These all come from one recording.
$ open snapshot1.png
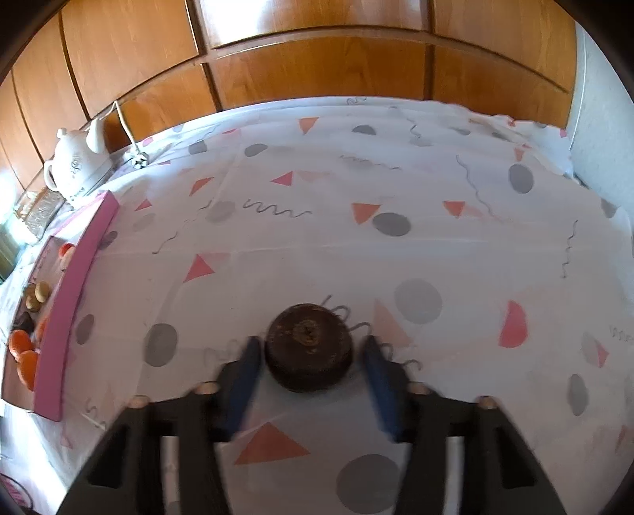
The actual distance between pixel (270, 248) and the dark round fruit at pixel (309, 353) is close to ninety-six millimetres.
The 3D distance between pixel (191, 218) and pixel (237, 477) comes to two hundred seventeen millimetres.
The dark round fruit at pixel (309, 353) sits one hundred three millimetres from the camera.
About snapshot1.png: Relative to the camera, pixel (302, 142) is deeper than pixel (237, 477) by one hundred eighty-six millimetres.
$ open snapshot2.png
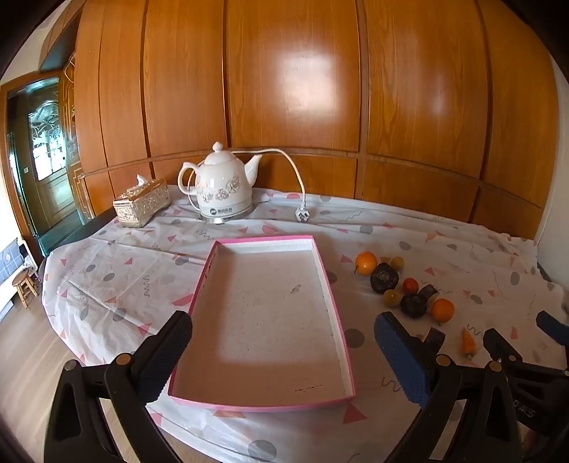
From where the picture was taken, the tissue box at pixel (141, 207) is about five hundred forty-five millimetres away.
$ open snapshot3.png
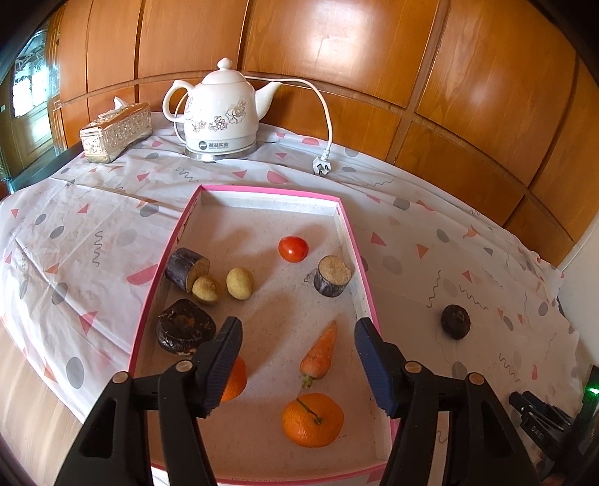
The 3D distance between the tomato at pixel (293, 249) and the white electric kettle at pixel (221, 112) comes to two hundred eighty-six millimetres.
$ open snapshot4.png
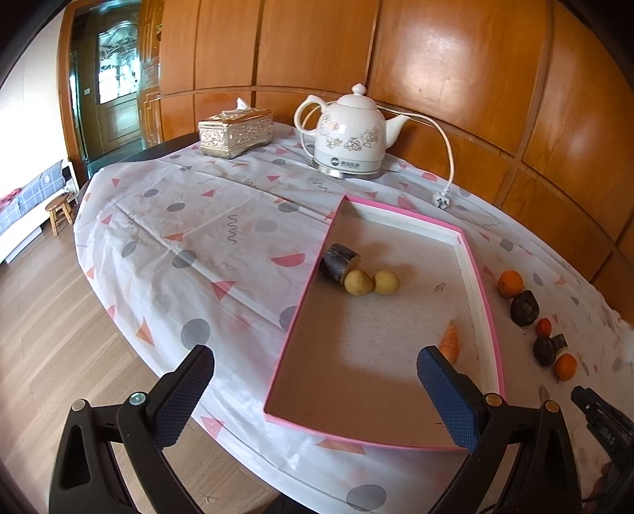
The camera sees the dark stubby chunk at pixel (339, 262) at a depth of two hundred thirty-four millimetres.
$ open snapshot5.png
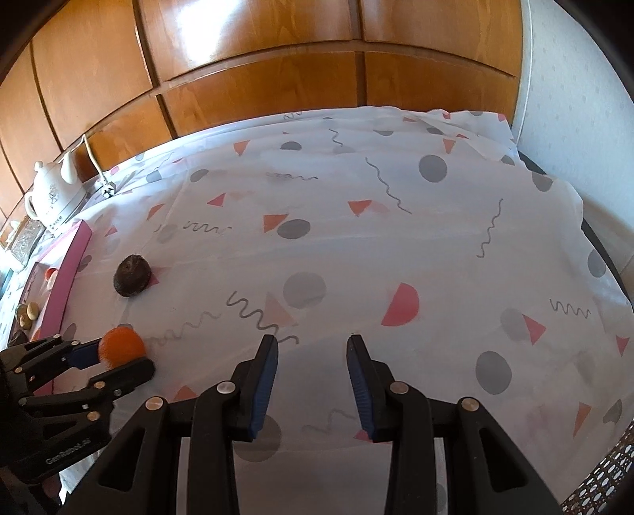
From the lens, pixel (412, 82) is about three hundred twenty-five millimetres away.
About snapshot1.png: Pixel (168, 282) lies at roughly one hundred sixty-seven millimetres from the camera.
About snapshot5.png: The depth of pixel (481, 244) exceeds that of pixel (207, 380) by forty-five millimetres.
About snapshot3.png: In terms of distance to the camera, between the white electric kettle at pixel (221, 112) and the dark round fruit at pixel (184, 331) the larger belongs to the white electric kettle.
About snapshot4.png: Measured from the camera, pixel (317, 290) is two hundred thirty-nine millimetres away.
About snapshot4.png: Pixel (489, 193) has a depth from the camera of four hundred thirty-eight millimetres.
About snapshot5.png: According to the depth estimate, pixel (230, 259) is two hundred five millimetres from the camera.
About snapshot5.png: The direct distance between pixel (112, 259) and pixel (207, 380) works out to two hundred twenty-two millimetres.
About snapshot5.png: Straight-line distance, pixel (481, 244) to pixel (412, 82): three hundred seventy-one millimetres.
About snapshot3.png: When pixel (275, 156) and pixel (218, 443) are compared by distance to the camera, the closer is pixel (218, 443).
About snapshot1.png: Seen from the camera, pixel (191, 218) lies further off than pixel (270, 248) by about thirty-seven millimetres.
